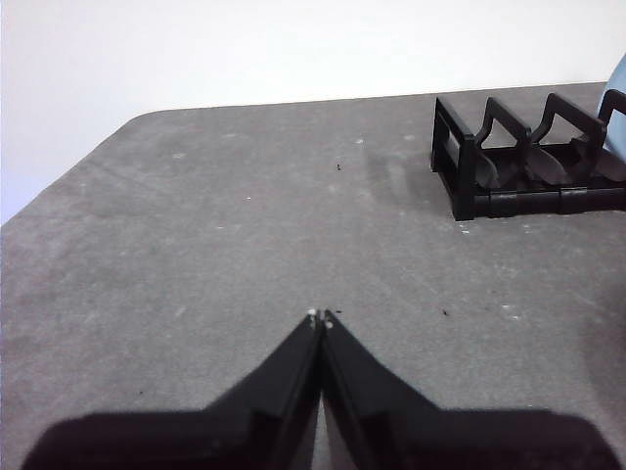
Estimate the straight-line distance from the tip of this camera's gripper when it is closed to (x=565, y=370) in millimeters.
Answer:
195

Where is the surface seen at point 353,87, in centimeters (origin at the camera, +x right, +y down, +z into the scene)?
(5.4, -24.0, 72.0)

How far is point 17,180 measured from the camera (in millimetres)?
789

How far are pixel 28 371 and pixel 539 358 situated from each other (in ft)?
1.033

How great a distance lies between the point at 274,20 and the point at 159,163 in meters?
0.290

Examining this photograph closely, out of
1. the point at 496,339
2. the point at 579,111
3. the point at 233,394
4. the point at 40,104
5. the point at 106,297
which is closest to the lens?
the point at 233,394

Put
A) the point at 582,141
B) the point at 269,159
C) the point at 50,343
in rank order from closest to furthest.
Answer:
the point at 50,343
the point at 582,141
the point at 269,159

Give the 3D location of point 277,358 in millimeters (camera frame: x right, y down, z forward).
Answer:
(-10, 27, 99)

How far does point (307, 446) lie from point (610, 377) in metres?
0.223

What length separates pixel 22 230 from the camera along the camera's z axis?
43.2 cm

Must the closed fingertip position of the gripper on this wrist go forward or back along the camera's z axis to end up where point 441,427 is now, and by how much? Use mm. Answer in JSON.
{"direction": "back", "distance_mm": 78}

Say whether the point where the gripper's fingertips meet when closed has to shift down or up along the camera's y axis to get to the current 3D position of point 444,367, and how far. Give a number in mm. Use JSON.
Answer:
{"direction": "down", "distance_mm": 51}

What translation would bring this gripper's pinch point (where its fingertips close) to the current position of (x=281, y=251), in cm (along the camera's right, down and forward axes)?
(-3.3, -1.4, 24.2)

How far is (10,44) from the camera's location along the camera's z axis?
2.207 ft

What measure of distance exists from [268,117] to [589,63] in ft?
1.697

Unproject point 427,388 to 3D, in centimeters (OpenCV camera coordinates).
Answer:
(6.1, 8.6, 25.2)

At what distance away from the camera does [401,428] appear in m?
0.054

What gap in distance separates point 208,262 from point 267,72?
44.0 cm

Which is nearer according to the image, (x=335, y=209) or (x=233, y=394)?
(x=233, y=394)

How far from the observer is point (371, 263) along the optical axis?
0.353 meters

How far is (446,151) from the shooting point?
0.441m

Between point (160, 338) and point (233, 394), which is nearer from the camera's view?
point (233, 394)

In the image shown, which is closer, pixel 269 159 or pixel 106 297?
pixel 106 297

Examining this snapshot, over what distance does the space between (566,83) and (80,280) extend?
0.754 meters

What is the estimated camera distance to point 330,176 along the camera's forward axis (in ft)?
1.610

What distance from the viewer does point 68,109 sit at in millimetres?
728

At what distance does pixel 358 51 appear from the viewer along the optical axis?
2.271 ft
